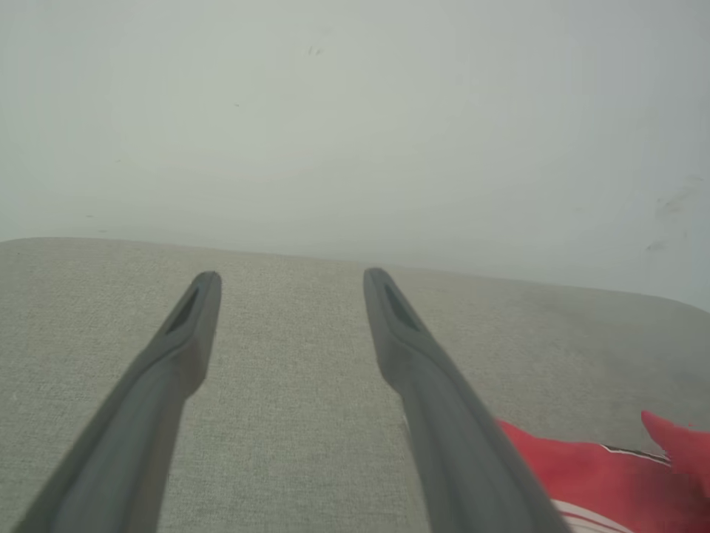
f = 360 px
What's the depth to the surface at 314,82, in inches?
Approx. 22.1 inches.
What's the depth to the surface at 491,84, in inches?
Approx. 23.5 inches.
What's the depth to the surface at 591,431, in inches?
Approx. 12.7 inches.
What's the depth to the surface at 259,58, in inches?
Approx. 20.9 inches.
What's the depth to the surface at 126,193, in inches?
Approx. 24.2 inches.
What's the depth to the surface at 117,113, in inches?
Approx. 21.4 inches.
